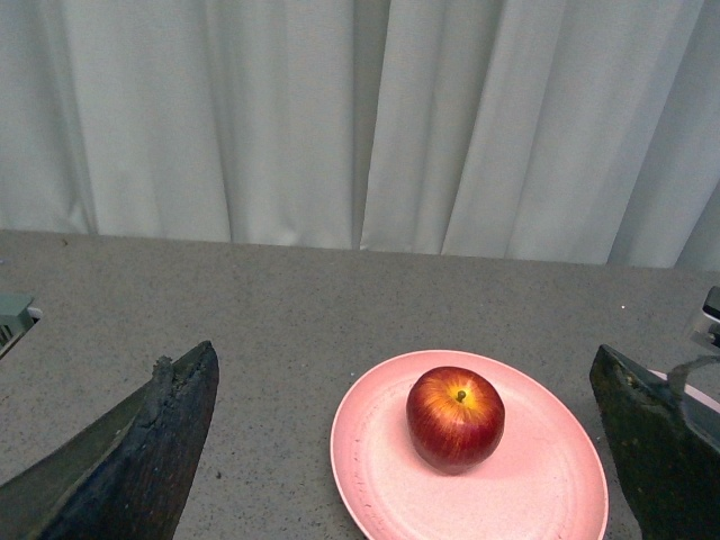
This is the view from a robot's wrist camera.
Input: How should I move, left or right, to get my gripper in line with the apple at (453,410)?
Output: right
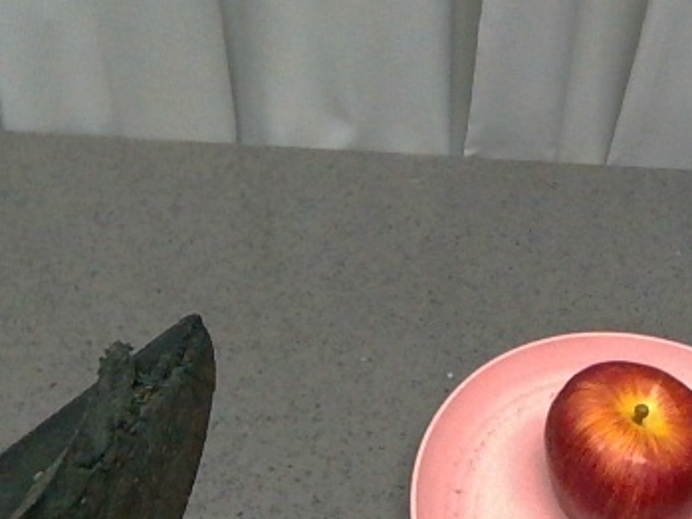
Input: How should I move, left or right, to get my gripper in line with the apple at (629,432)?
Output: right
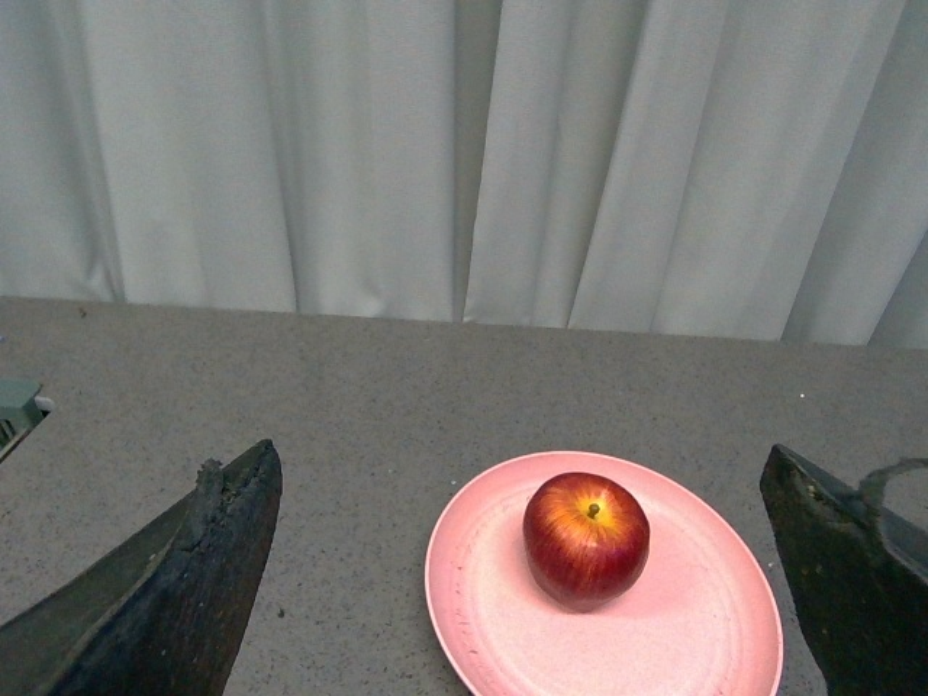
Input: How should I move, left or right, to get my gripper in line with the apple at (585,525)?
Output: right
